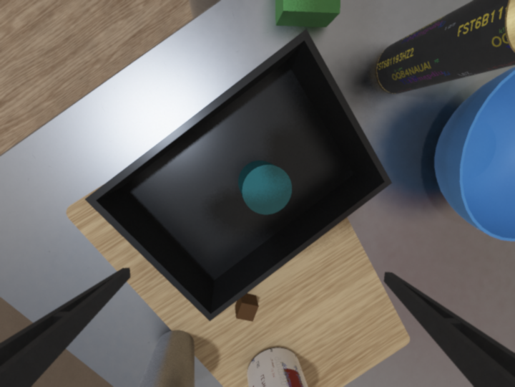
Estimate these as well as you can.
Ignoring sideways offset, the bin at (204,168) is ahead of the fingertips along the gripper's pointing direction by 174 millimetres.
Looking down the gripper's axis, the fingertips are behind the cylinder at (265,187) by 137 millimetres.
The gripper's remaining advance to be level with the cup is 129 millimetres.
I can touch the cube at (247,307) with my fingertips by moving 13 millimetres left, 137 millimetres down and 169 millimetres forward.
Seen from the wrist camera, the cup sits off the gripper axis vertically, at 172 millimetres down.
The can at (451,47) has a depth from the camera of 184 millimetres.
